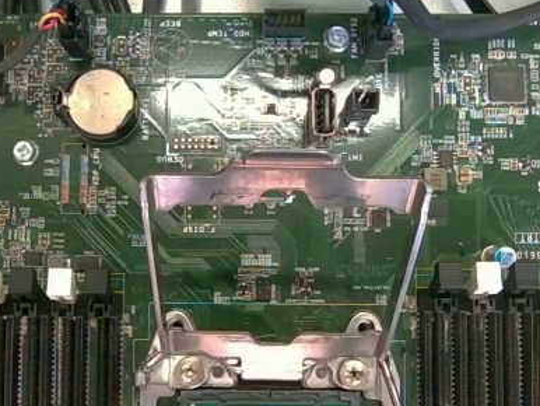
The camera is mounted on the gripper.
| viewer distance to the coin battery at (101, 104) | 0.163 meters |
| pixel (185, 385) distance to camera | 0.151 meters |
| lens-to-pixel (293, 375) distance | 0.153 meters |
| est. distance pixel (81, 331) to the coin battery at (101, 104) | 0.066 meters |
